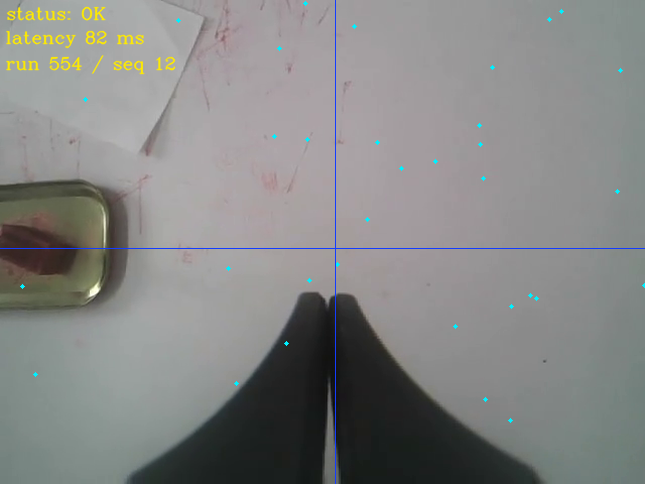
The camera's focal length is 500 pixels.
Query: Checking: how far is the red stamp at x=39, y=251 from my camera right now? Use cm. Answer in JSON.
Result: {"estimate_cm": 33.4}
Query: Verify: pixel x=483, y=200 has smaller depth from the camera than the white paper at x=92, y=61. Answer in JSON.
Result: {"estimate": true}
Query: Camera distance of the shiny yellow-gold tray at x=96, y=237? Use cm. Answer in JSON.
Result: {"estimate_cm": 33.4}
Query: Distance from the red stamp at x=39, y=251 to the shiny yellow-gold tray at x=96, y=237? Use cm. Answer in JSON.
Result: {"estimate_cm": 3.8}
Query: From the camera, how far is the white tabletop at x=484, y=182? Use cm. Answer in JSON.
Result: {"estimate_cm": 28.7}
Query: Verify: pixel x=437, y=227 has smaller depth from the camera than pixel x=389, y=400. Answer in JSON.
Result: {"estimate": false}
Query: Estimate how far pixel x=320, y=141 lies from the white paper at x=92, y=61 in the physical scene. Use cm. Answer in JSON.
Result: {"estimate_cm": 18.5}
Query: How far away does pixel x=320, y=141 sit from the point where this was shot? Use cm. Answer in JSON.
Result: {"estimate_cm": 31.0}
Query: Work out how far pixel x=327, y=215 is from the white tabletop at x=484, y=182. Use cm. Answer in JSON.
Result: {"estimate_cm": 9.3}
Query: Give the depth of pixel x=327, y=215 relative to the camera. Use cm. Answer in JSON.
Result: {"estimate_cm": 30.1}
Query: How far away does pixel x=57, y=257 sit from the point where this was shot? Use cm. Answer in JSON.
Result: {"estimate_cm": 33.6}
